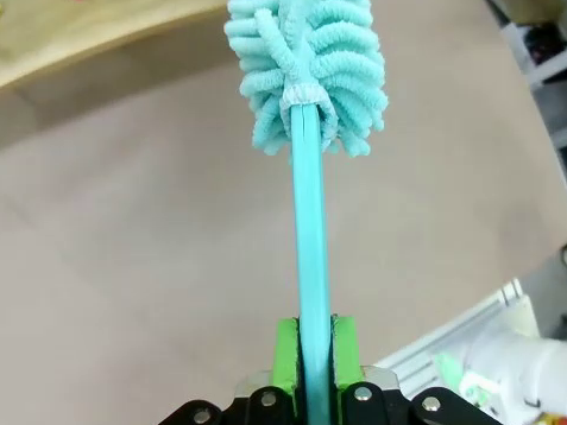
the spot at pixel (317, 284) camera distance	13 centimetres
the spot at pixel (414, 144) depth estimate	56 centimetres
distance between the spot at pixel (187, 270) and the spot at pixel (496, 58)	58 centimetres
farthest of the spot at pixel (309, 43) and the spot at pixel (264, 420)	the spot at pixel (309, 43)
